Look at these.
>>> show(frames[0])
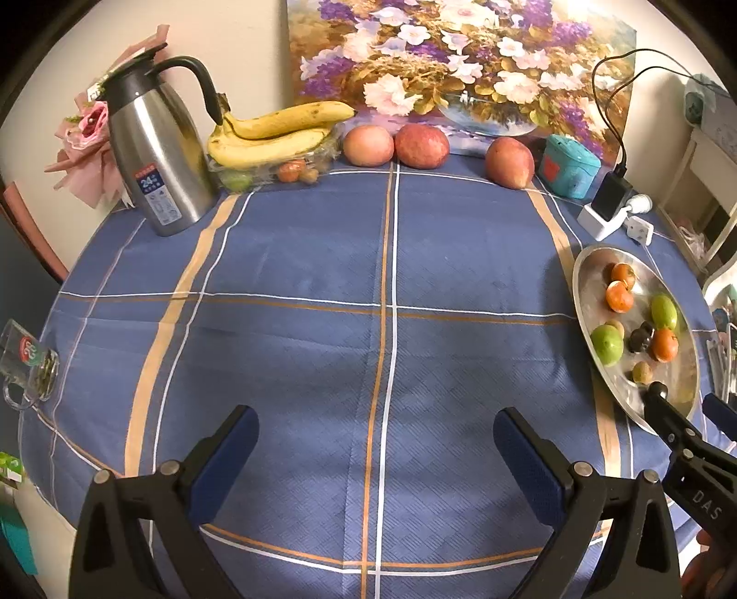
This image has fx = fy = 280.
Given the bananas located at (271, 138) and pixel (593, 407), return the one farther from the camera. bananas located at (271, 138)
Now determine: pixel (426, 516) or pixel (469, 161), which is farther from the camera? pixel (469, 161)
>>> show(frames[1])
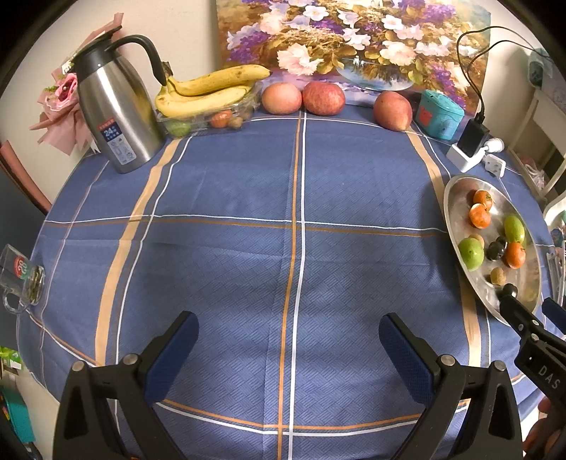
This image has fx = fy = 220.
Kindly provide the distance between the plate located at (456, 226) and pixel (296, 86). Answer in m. 0.35
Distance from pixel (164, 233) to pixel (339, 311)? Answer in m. 0.22
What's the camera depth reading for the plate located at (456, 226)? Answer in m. 0.23
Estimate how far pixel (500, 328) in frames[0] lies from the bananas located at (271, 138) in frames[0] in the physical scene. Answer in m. 0.39
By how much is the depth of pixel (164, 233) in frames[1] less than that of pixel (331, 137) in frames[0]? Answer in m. 0.08
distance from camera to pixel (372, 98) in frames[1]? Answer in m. 0.35
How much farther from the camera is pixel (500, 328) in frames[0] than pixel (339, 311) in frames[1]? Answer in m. 0.04
